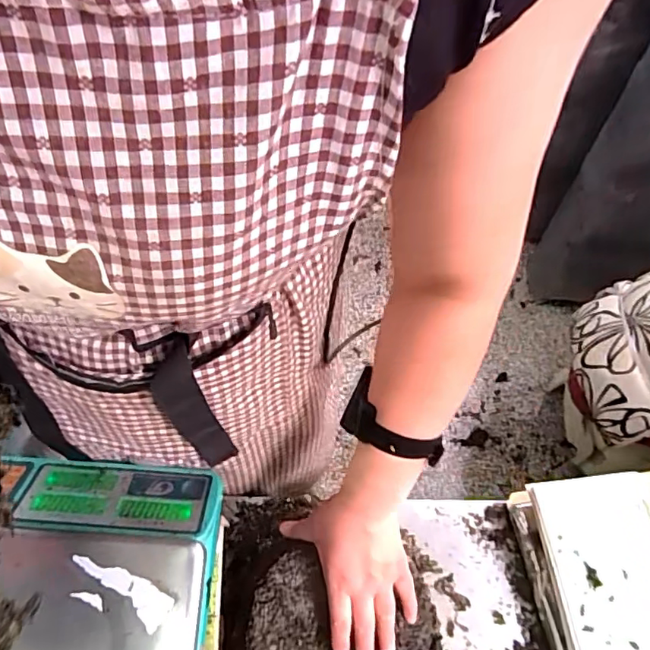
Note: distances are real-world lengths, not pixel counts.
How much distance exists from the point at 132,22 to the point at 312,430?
1.569 ft

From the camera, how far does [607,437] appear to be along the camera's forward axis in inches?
40.52

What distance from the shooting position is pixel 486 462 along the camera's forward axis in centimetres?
132.6

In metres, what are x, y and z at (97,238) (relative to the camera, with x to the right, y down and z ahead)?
(-0.094, -0.033, 0.217)

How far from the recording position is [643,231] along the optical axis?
128.8 cm

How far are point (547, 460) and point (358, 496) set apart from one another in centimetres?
100.0

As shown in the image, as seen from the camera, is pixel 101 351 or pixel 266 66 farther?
pixel 101 351

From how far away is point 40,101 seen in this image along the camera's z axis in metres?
0.184

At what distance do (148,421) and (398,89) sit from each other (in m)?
0.323

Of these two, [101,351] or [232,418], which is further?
[232,418]

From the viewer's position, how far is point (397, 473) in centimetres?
46.1

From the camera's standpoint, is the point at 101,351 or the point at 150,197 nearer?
the point at 150,197

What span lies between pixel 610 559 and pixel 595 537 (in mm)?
26

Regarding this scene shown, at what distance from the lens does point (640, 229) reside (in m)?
1.288

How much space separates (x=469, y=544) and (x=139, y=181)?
589mm

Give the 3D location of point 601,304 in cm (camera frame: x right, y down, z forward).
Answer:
(55.1, -2.6, 114.9)

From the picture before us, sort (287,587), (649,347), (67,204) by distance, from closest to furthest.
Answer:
1. (67,204)
2. (287,587)
3. (649,347)

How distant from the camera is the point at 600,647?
1.779 feet

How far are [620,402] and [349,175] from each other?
0.967 meters

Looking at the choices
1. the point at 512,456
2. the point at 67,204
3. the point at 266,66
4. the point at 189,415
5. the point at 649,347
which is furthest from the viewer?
the point at 512,456

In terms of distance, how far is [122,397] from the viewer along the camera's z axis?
385 mm

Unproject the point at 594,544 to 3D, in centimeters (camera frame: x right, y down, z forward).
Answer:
(29.5, 24.7, 58.9)

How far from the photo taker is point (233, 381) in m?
0.416
